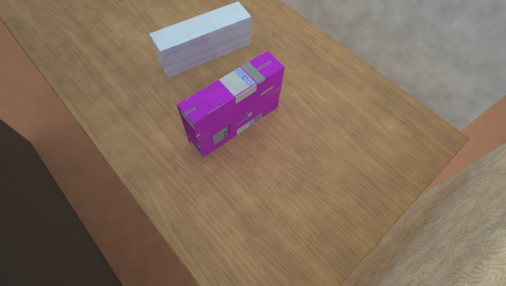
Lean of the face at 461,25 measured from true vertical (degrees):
0
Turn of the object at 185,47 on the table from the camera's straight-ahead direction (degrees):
56
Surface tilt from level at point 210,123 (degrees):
90
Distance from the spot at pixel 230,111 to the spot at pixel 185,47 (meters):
0.181
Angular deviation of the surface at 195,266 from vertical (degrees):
90
